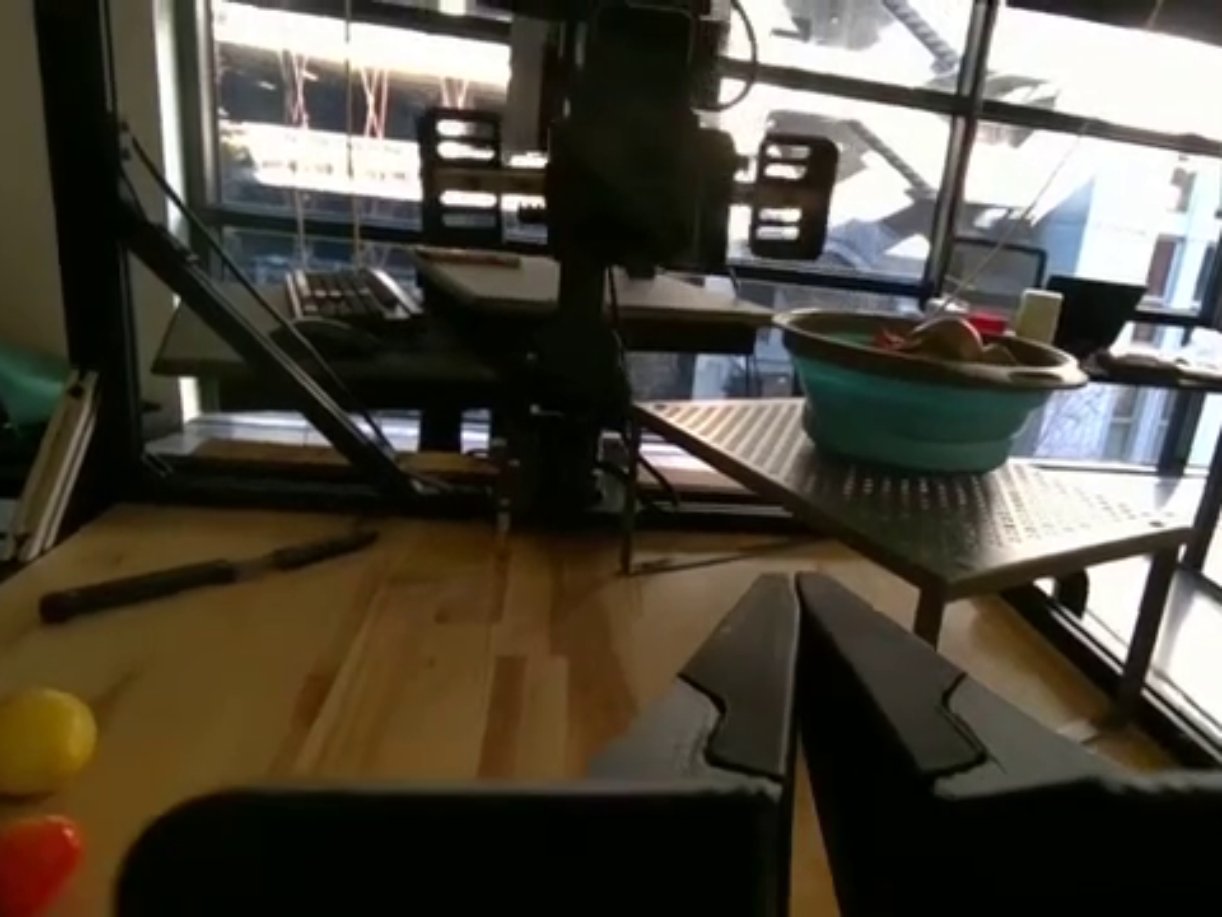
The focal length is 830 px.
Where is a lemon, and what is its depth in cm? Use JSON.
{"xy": [34, 729], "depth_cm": 35.4}
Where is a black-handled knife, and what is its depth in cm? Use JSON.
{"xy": [131, 589], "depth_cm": 52.1}
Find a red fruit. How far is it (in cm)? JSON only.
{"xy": [34, 849], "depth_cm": 30.5}
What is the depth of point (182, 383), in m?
0.923
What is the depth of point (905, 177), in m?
3.455
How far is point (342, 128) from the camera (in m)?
3.169
